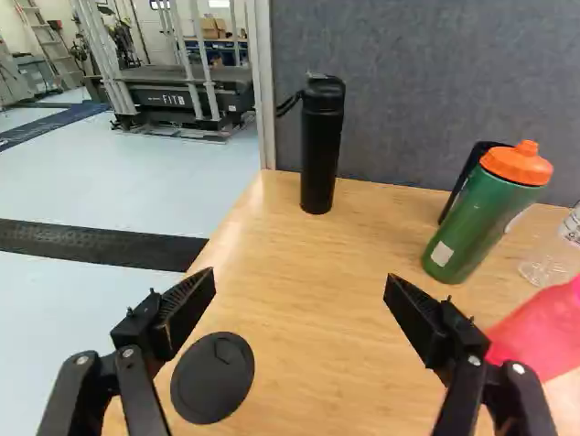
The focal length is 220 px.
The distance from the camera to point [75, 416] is 77 millimetres.
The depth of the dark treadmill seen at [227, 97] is 2435 millimetres.
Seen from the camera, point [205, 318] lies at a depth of 300 millimetres.
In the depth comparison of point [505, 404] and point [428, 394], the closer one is point [505, 404].
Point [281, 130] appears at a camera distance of 592 millimetres.
